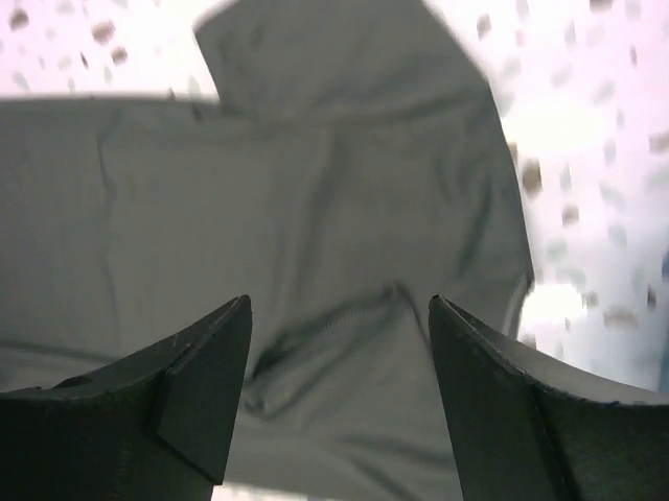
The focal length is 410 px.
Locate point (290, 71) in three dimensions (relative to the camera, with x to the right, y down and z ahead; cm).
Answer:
(-3.6, -12.8, 28.1)

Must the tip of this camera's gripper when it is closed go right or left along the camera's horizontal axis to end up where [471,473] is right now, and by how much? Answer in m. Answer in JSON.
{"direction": "right", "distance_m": 0.033}

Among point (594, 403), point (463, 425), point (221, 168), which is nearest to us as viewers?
point (594, 403)

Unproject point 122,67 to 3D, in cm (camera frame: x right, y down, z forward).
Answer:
(-16.6, -14.3, 30.7)

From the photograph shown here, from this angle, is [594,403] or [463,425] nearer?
[594,403]

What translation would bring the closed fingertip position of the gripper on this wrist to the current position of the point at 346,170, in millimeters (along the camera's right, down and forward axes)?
(4, -78, 138)

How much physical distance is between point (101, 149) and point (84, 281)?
115 millimetres

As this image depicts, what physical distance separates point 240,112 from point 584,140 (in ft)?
0.752

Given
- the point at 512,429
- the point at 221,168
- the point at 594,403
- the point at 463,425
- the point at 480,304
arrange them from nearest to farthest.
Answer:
the point at 594,403, the point at 512,429, the point at 463,425, the point at 480,304, the point at 221,168

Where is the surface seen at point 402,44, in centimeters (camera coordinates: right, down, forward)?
(3.9, -13.7, 26.3)

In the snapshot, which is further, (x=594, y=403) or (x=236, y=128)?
(x=236, y=128)

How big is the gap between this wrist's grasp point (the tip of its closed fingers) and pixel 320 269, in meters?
0.158

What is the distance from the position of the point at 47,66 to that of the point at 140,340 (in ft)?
0.764

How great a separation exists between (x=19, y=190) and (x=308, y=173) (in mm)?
261

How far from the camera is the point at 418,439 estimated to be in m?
0.317

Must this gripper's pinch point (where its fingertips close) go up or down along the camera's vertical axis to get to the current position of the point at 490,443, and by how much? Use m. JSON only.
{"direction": "down", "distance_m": 0.022}

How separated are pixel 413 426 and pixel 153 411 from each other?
27.8 cm

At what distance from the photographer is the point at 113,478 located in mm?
64

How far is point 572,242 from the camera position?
0.871 feet

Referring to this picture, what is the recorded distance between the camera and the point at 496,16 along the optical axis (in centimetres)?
24.8

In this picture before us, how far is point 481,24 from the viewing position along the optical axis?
251 millimetres

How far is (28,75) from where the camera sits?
32.5 centimetres

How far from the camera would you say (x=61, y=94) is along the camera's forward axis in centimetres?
32.2

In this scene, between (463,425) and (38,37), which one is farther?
(38,37)

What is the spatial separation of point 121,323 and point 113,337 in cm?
1.8

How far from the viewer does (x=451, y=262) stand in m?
0.284

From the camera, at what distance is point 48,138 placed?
0.333 metres
